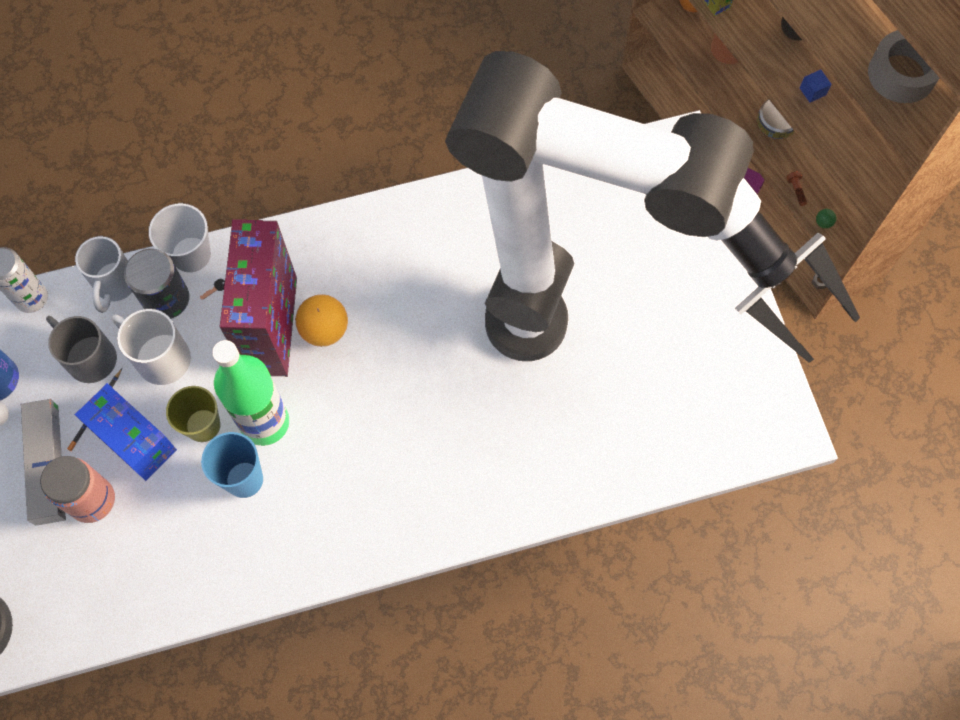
Prompt: Roughly how far is the box at (126, 431) from the cup at (182, 236) in the actual scene (m)?
Response: 0.35 m

Prompt: Taking depth into account, what's the distance between pixel (849, 404) and pixel (26, 505) (m)?
Response: 1.63 m

Prompt: how far away is pixel (117, 292) from pixel (943, 524)
Give it in m.
Response: 1.66 m

Prompt: Which of the box at (126, 431) and pixel (849, 404) is at the front, depth-wise?
Response: The box at (126, 431)

